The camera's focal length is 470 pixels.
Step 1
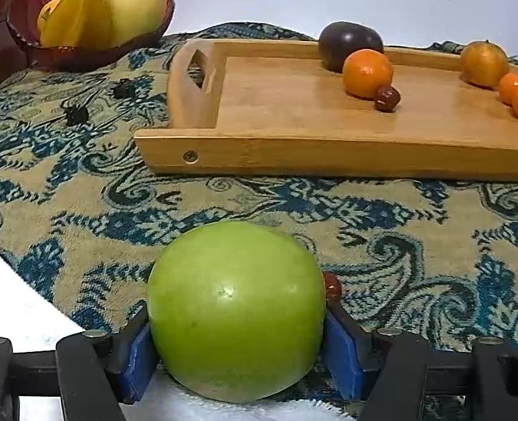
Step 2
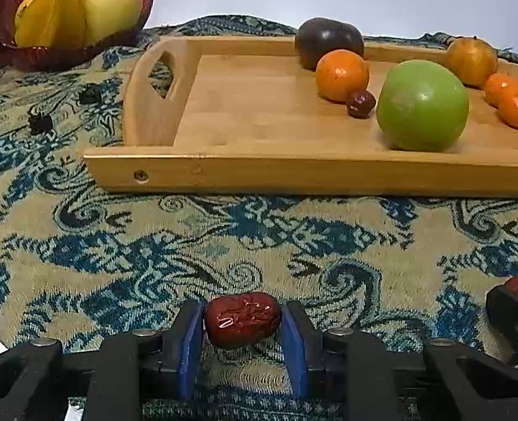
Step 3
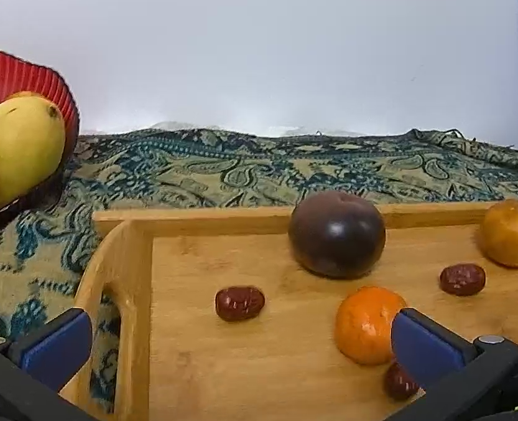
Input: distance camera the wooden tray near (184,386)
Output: 22.2 centimeters
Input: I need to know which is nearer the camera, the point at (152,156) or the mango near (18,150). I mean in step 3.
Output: the mango near (18,150)
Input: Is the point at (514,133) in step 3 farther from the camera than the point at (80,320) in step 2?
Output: yes
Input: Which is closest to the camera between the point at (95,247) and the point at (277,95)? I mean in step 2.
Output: the point at (95,247)
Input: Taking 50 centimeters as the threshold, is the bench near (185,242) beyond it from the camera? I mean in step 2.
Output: no
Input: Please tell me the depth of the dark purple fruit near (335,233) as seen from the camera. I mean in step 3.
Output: 28.4 centimeters
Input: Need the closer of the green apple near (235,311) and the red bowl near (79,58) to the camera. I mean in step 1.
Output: the green apple
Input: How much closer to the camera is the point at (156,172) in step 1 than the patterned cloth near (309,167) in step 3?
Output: 20.7 centimeters
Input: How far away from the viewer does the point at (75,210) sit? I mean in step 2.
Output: 24.5 centimeters
